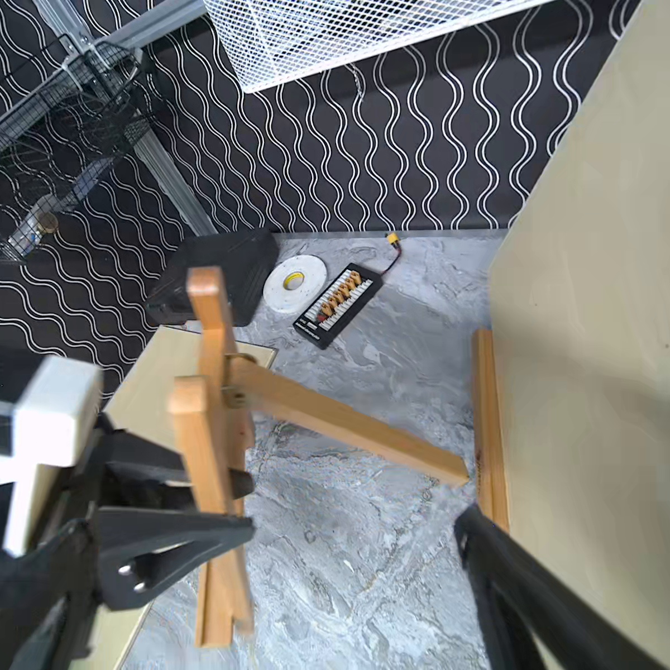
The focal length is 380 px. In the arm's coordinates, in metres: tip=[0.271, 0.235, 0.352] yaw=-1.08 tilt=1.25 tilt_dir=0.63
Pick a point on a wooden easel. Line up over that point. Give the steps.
Wooden easel: at (234, 387)
Going straight down, the gripper lands at: (442, 660)
Error right in the picture ≈ -0.048 m
Error up in the picture ≈ 0.086 m
Picture right, in the arm's axes = (cos(yaw), sin(yaw)) = (cos(-1.08), sin(-1.08)) = (0.471, -0.882)
Picture up, in the arm's axes = (-sin(yaw), cos(yaw)) = (0.882, 0.471)
Move = error right * picture right + error up * picture up = -0.048 * (0.471, -0.882) + 0.086 * (0.882, 0.471) = (0.053, 0.083) m
Target = tip + move = (0.271, 0.235) + (0.053, 0.083) = (0.324, 0.318) m
Distance to move = sqrt(0.053^2 + 0.083^2) = 0.098 m
Already lined up (within 0.02 m)? 0.098 >= 0.02, so no
